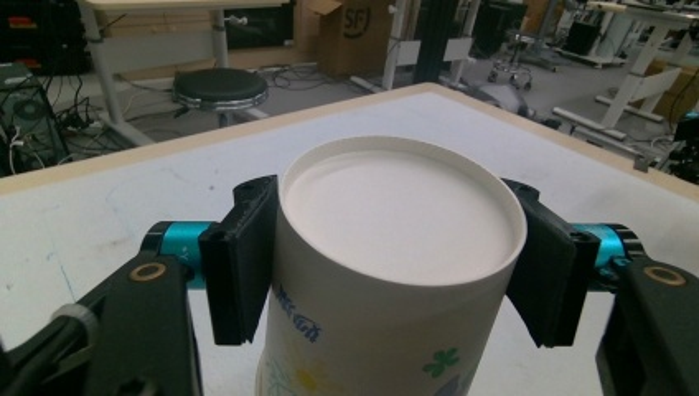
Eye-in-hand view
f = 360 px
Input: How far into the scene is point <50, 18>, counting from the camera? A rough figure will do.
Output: About 203 cm.
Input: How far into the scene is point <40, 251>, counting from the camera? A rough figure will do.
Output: About 30 cm.
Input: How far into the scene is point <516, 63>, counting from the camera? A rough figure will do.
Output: About 362 cm.
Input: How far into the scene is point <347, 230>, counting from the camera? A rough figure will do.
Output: About 8 cm.
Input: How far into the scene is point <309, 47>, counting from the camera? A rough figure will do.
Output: About 293 cm.
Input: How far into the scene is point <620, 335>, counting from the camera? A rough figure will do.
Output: About 6 cm.
